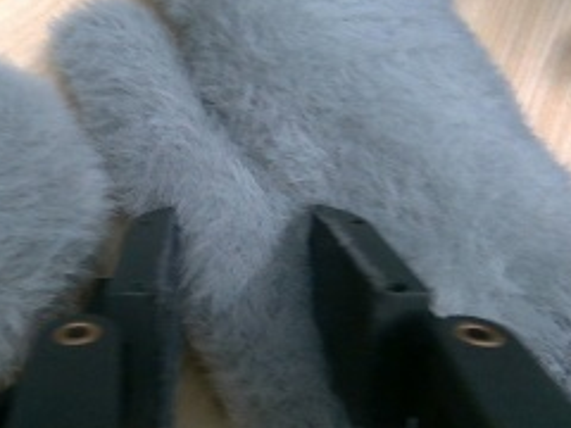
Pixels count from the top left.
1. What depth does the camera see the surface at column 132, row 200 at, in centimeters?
9.9 cm
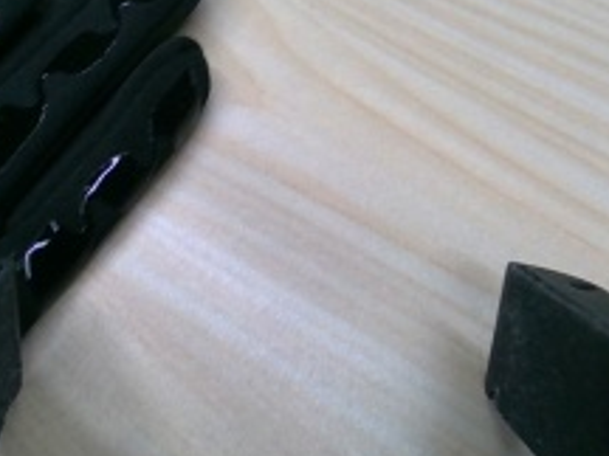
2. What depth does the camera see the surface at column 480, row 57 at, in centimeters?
15.0 cm
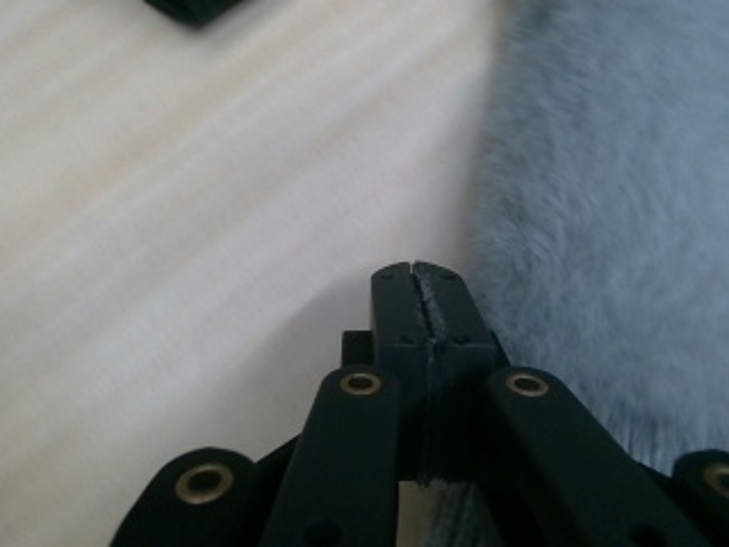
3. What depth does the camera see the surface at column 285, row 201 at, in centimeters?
12.8 cm
